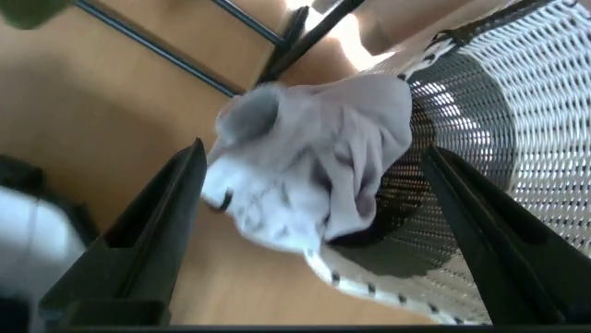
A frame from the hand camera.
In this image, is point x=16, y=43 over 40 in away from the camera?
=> no
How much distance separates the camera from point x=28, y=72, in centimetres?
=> Its depth is about 48.0 cm.
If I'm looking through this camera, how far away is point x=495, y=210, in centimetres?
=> 10.0 cm, roughly.
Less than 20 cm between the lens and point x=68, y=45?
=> no
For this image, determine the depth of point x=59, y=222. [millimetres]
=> I'd estimate 342 mm.
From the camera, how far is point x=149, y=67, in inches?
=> Point x=149, y=67 sits about 21.5 in away.
